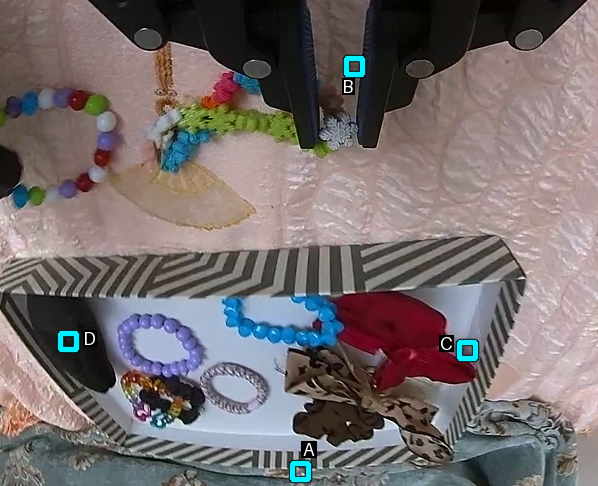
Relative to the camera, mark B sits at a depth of 0.123 meters.
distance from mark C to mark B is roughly 0.194 meters
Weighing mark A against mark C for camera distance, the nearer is mark C.
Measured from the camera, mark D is 0.201 meters away.
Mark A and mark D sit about 0.260 meters from each other.
